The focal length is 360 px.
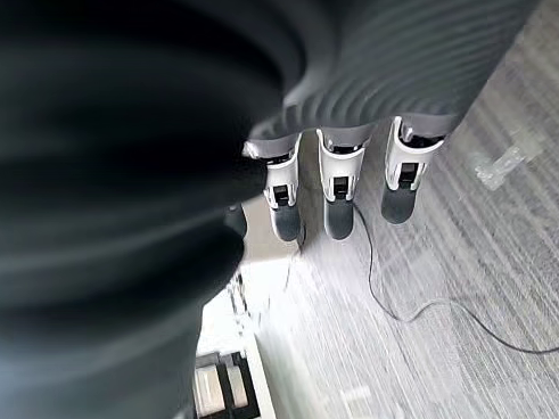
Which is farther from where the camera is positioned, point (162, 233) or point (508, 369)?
point (508, 369)

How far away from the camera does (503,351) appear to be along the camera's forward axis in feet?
2.425

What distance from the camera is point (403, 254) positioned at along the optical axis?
979 mm

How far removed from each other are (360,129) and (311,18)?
46 millimetres

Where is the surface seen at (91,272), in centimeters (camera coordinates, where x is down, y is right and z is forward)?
(1.2, -3.4, 6.6)

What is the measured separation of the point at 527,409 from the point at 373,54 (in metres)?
0.898

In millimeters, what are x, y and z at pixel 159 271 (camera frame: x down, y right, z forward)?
(12, -22, 68)

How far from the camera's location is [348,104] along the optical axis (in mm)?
92

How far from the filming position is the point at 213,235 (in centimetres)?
7.6

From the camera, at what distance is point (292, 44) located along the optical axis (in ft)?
0.239

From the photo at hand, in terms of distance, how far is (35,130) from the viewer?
2.23 inches

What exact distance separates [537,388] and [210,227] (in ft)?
2.868

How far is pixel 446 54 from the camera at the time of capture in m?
0.085

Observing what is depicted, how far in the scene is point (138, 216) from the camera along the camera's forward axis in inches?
2.54

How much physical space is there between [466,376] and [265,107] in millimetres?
962

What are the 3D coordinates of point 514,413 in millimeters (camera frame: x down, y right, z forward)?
(429, 492, 725)

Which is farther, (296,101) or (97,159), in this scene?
(296,101)

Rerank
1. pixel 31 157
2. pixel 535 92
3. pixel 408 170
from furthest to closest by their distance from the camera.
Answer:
pixel 535 92
pixel 408 170
pixel 31 157

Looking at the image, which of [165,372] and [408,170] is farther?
[408,170]

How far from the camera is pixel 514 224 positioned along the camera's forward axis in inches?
28.16

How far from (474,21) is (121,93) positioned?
2.93 inches

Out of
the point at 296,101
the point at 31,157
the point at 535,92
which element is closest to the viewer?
the point at 31,157
